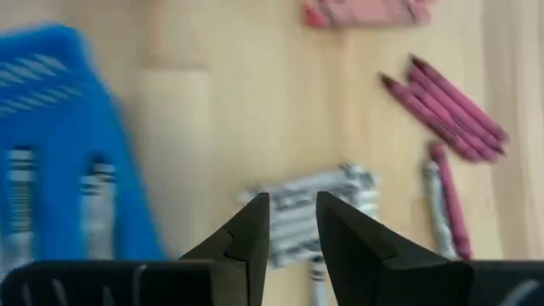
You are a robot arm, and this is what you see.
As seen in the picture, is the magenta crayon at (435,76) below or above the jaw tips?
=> above
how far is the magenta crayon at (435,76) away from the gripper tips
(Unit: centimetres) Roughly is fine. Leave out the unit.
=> 15
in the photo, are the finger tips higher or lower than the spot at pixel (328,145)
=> lower
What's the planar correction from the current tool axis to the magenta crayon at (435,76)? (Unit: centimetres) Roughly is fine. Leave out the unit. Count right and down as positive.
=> (11, -4)
